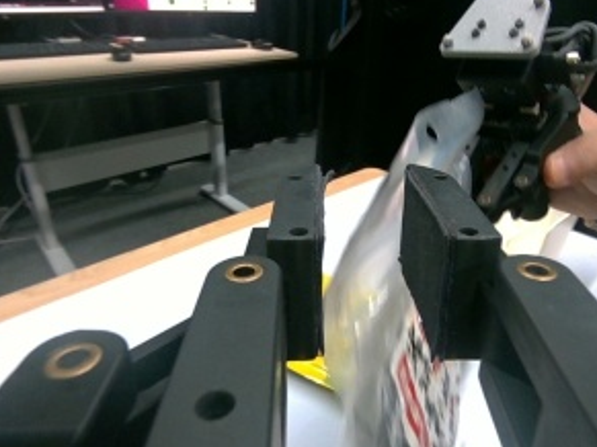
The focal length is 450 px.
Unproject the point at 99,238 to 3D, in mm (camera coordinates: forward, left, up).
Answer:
(1886, 809, -63)

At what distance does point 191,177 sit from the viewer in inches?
96.23

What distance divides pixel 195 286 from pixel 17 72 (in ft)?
3.13

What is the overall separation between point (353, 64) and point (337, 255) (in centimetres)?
117.4

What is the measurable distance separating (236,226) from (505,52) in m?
0.49

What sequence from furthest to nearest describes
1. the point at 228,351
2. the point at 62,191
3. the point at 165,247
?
the point at 62,191
the point at 165,247
the point at 228,351

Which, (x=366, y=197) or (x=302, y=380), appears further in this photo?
(x=366, y=197)

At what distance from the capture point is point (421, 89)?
1.46 m

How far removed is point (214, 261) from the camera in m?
0.58

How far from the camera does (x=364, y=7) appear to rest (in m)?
1.44

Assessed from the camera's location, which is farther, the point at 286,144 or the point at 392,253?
the point at 286,144

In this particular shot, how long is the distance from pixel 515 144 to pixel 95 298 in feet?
1.49

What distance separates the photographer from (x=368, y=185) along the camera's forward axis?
799 mm

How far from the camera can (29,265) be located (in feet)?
5.69

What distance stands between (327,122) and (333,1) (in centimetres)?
140.0

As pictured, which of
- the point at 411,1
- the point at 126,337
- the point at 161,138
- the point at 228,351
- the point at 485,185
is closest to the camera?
the point at 228,351

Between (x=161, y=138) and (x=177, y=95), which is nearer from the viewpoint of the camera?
(x=161, y=138)

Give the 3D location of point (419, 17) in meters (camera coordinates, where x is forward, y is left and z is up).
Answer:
(1.393, -0.388, 0.660)

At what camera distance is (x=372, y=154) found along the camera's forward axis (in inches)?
65.61

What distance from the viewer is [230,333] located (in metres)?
0.06

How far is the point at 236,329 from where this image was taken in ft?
0.21

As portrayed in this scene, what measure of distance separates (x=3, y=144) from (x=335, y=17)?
1936 millimetres

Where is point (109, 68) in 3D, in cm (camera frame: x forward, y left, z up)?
(124.9, 51.0, 42.1)
